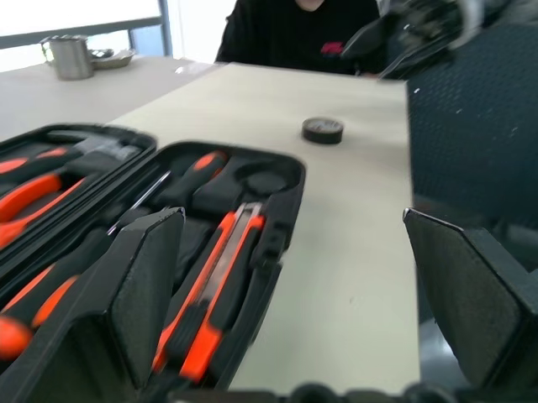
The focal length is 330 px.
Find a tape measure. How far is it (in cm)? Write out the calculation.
Position in the image: (322, 130)
Edges: (302, 130), (342, 130)
Apparent size = 342 - 302 = 40 px
Physical size ≈ 4.8 cm
Distance from the camera = focal length × physical size / apparent size = 330 × 4.8 / 40 = 39.6 cm
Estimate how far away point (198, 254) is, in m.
0.209
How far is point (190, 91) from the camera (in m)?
0.556
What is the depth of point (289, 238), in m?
0.225
